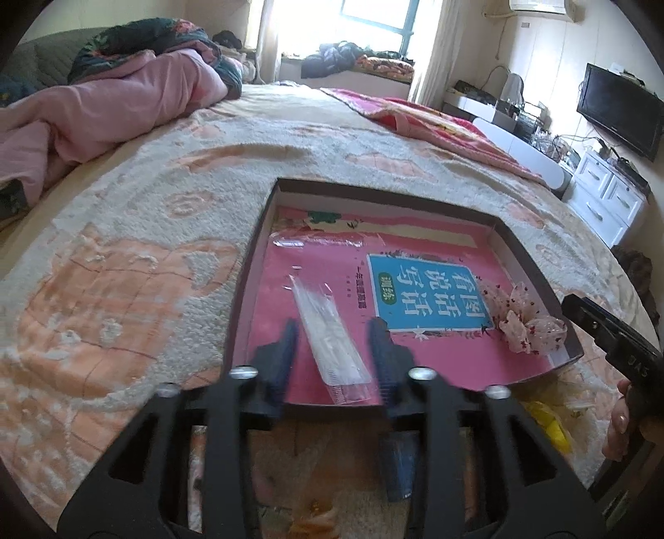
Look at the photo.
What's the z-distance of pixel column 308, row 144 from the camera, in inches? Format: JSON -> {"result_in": 18.1}
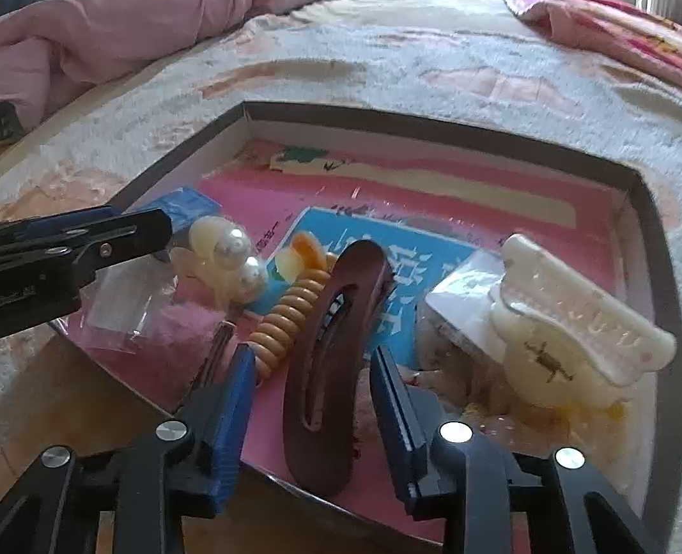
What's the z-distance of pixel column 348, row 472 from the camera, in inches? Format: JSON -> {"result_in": 4.6}
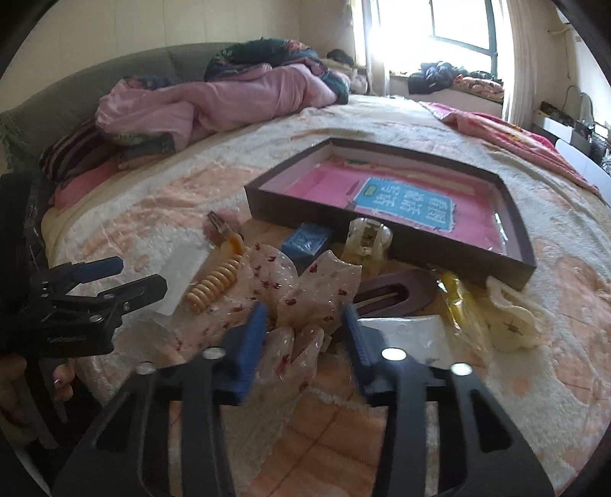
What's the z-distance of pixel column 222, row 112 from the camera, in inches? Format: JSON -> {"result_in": 25.7}
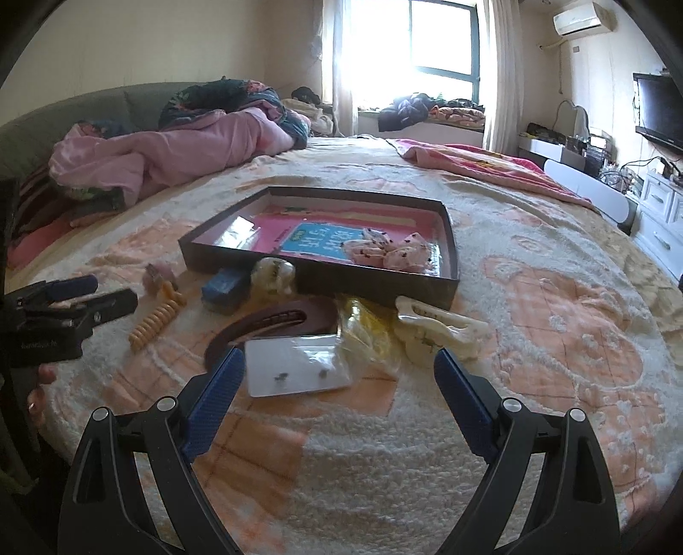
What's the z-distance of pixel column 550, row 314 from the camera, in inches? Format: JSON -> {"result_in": 8.1}
